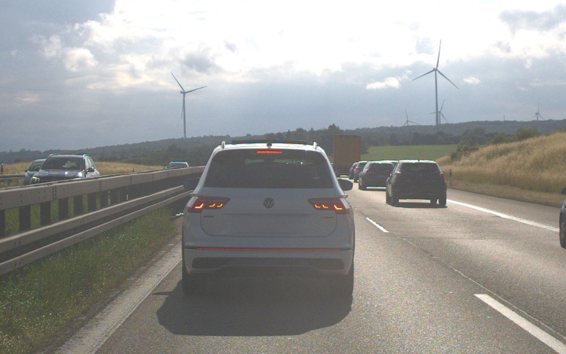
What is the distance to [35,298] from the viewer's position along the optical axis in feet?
36.8

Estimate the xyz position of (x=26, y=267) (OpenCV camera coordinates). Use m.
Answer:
(-2.36, 0.83, 11.94)

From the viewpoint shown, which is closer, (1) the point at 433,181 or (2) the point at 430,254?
(2) the point at 430,254

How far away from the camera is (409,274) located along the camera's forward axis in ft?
56.6

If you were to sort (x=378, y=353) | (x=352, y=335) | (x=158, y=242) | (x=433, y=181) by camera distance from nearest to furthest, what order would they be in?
1. (x=378, y=353)
2. (x=352, y=335)
3. (x=158, y=242)
4. (x=433, y=181)

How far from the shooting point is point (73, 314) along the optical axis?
1180cm

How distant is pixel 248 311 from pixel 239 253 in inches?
22.4

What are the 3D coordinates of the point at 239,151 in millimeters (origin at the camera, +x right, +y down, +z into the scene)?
(-443, -265, 13270)

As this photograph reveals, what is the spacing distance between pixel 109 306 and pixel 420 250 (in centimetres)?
895

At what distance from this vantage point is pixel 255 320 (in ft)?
40.8

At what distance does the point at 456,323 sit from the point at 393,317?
691 millimetres

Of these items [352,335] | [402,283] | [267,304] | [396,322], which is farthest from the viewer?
[402,283]

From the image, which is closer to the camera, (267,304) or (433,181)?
(267,304)

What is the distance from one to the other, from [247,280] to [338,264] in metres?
0.92

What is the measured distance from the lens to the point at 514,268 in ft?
59.1

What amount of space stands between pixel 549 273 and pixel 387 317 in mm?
5435

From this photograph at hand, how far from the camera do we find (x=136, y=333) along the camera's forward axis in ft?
36.3

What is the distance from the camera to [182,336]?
10.9 meters

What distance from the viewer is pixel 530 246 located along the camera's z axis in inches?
883

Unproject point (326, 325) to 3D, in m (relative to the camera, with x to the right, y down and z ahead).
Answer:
(0.42, 1.41, 12.41)

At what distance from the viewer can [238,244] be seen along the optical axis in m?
12.7

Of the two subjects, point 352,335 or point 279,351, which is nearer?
point 279,351

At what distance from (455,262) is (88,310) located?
777 centimetres
